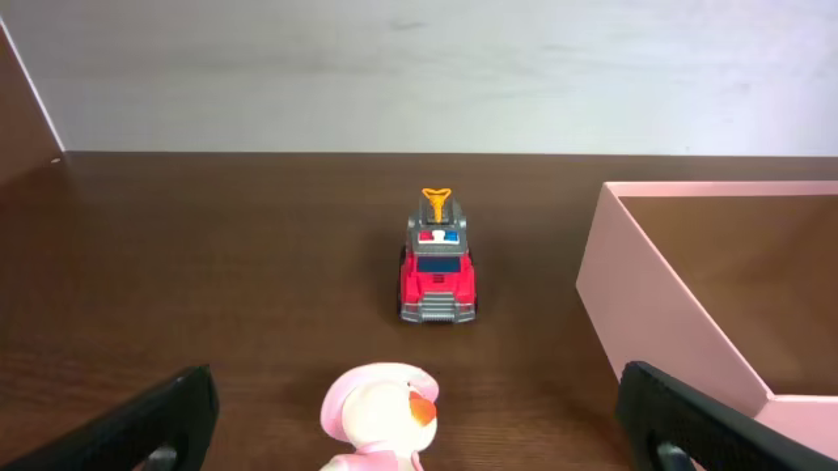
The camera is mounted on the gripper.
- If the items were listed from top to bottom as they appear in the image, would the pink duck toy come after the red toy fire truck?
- yes
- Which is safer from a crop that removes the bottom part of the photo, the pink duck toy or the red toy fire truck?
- the red toy fire truck
